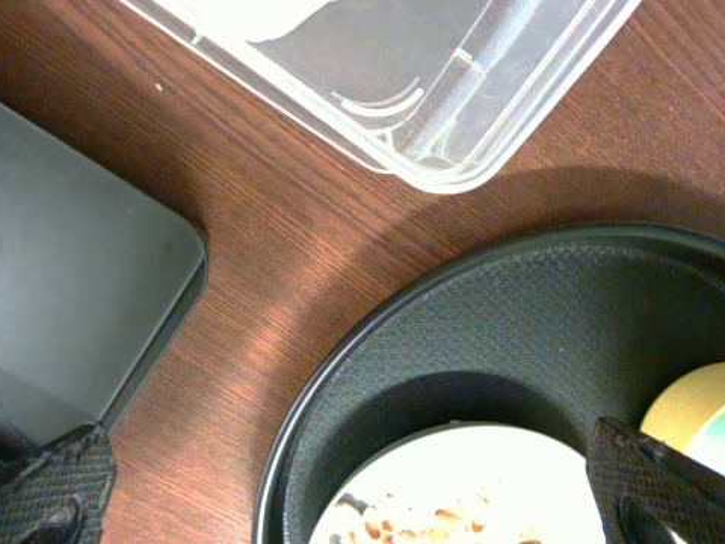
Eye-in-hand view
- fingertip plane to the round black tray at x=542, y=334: 159mm
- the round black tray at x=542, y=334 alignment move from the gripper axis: right 105mm / down 78mm
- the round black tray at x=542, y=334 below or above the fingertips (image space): above
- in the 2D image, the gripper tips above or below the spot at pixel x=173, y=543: above
